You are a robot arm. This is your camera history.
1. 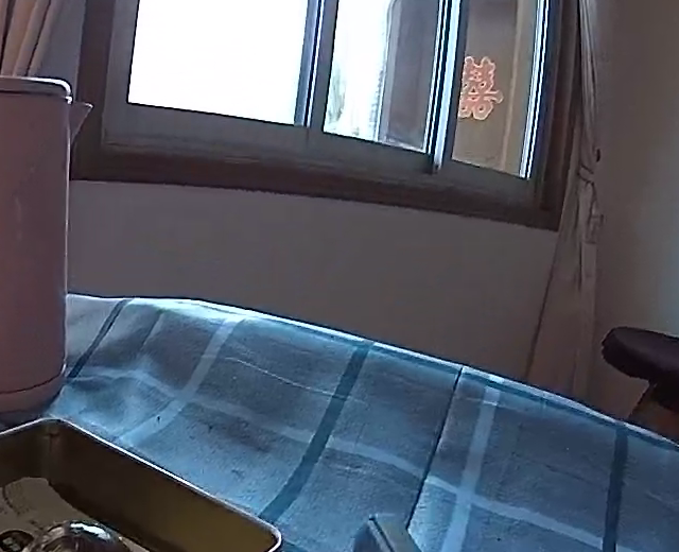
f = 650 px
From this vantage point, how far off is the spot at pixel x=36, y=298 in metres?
The spot at pixel x=36, y=298 is at a depth of 0.41 metres.
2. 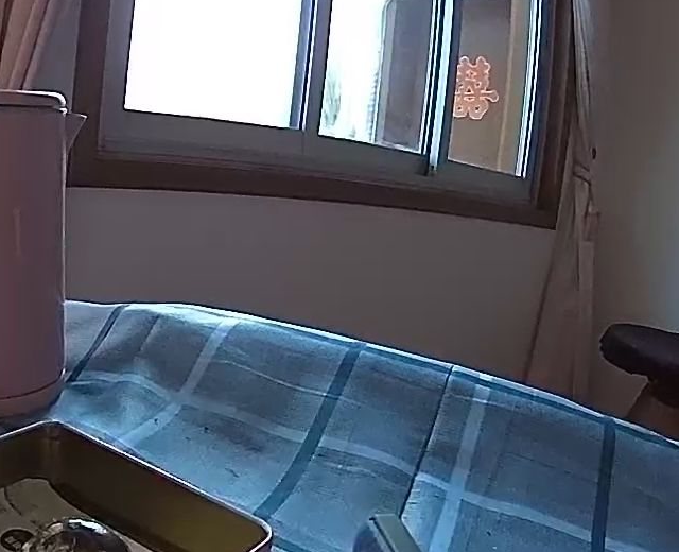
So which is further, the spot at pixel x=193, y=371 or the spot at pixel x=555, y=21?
Measured from the camera, the farther of the spot at pixel x=193, y=371 and the spot at pixel x=555, y=21 is the spot at pixel x=555, y=21.
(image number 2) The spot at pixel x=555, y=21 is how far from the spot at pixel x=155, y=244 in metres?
The spot at pixel x=155, y=244 and the spot at pixel x=555, y=21 sit about 1.80 metres from each other.
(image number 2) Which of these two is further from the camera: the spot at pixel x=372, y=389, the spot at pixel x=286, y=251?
Comparing how far the spot at pixel x=372, y=389 and the spot at pixel x=286, y=251 are from the camera, the farther is the spot at pixel x=286, y=251.
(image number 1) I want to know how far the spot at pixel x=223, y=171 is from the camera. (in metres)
The range from the camera to the spot at pixel x=223, y=171 is 1.36 metres.
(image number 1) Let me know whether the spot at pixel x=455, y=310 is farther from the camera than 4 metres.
Nope
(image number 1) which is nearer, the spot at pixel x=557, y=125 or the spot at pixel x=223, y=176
Between the spot at pixel x=557, y=125 and the spot at pixel x=223, y=176, the one more in the foreground is the spot at pixel x=223, y=176.
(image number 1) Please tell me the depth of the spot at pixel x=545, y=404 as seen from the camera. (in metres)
The camera sees the spot at pixel x=545, y=404 at a depth of 0.45 metres.
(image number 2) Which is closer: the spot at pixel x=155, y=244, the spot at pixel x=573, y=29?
Looking at the spot at pixel x=155, y=244 and the spot at pixel x=573, y=29, the camera sits closer to the spot at pixel x=155, y=244.
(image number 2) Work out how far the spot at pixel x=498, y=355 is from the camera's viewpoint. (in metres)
The depth of the spot at pixel x=498, y=355 is 2.35 metres.
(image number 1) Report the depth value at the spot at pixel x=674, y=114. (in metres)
The z-distance from the camera to the spot at pixel x=674, y=114 is 2.31 metres.
